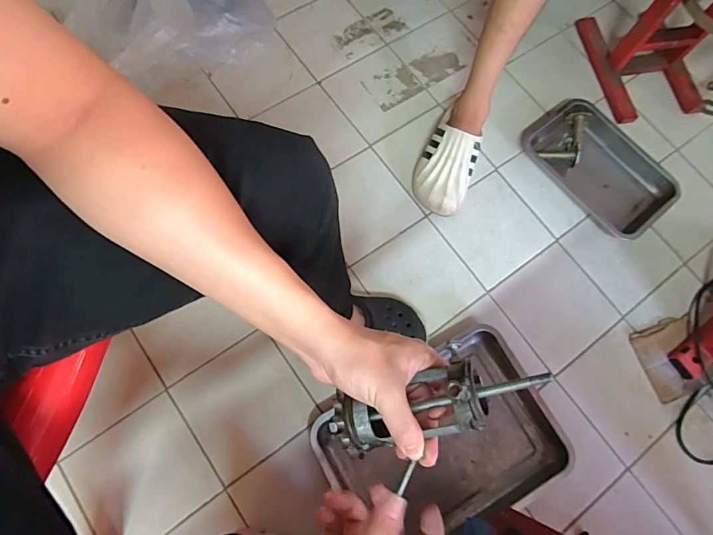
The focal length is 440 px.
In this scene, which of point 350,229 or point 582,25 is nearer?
point 350,229

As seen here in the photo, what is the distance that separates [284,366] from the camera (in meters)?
0.796

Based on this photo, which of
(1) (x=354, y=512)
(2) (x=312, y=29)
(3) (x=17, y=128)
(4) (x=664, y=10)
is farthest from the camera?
(2) (x=312, y=29)

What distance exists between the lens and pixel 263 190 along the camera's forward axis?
1.166 ft

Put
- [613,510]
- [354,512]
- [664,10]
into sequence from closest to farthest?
[354,512]
[613,510]
[664,10]

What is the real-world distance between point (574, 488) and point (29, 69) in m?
0.902

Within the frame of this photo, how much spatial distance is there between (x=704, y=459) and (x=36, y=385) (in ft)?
3.314

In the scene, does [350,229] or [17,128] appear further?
[350,229]

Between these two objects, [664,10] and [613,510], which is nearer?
[613,510]

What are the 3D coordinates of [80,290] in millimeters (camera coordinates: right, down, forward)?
(-214, 18, 341)

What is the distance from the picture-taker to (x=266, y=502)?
0.728 meters

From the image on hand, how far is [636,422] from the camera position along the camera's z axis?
0.789 m

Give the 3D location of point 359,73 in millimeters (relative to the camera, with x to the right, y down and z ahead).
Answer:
(7, -438, 991)

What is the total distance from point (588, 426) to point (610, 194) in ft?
1.556

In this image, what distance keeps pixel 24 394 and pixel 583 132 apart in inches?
41.78

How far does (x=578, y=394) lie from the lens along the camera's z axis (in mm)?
804

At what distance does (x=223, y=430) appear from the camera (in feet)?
2.507

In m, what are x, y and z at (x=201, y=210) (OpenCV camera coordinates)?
(-0.106, -0.039, 0.299)

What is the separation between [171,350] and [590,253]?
2.733 ft

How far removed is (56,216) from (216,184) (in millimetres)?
114

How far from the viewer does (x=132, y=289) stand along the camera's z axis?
35.3 cm

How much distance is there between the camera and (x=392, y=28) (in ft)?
3.393

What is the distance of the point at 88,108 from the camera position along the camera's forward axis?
0.263 m
